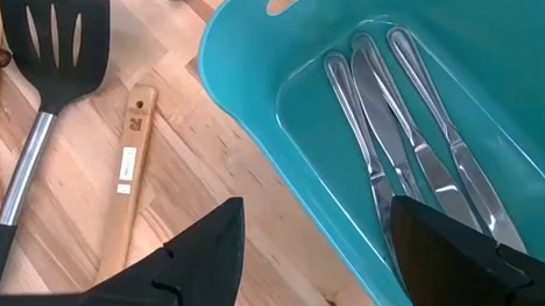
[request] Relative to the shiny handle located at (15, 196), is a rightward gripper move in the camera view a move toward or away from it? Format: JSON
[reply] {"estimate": "away from"}
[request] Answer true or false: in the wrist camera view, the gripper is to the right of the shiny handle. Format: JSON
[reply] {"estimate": "true"}
